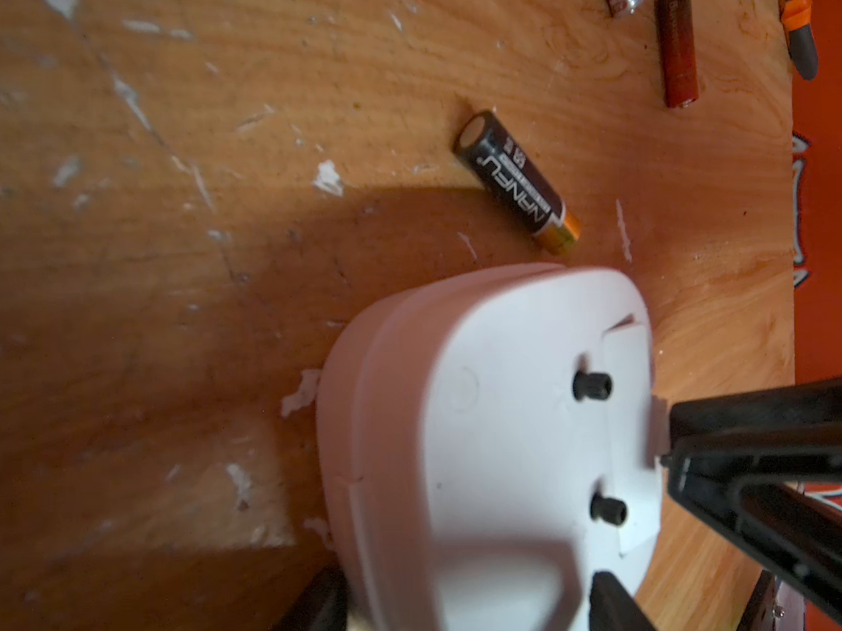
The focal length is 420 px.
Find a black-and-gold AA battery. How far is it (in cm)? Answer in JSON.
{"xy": [489, 150], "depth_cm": 11.2}
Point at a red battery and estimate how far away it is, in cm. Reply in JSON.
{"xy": [676, 32], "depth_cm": 20.2}
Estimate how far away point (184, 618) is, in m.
0.077
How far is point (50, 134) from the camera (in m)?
0.063
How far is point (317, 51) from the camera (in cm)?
9.1
